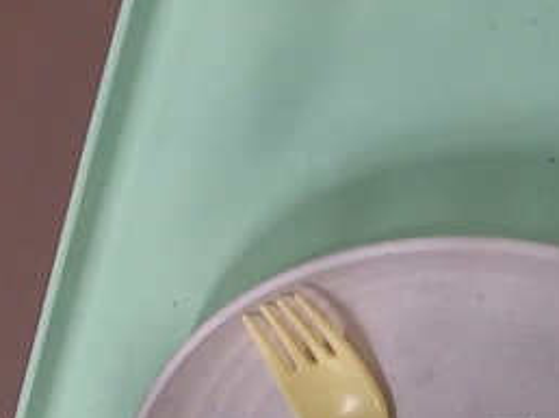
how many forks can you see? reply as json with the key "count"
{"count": 1}

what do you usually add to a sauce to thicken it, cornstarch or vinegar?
cornstarch

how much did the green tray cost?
i can't tell the price of the tray from a photo.

Estimate the distance from the camera to the plate @ (512, 332). Use centimetres. Round it. Answer in JSON.
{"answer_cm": 22}

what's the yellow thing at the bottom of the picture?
it's a yellow fork.

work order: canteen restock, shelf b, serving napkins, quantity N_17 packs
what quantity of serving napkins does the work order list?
N_17 packs

